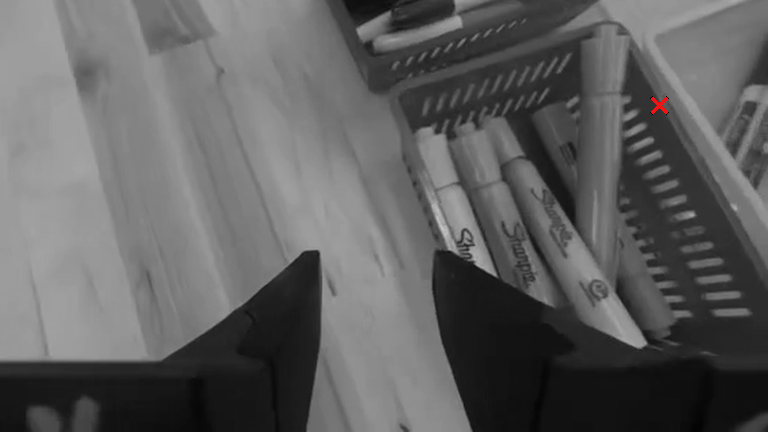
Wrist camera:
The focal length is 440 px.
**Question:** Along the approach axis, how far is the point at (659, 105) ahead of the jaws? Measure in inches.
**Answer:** 3.6 in.

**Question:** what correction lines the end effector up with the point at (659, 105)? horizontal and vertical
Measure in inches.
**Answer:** 5.0 in right and 1.0 in up.

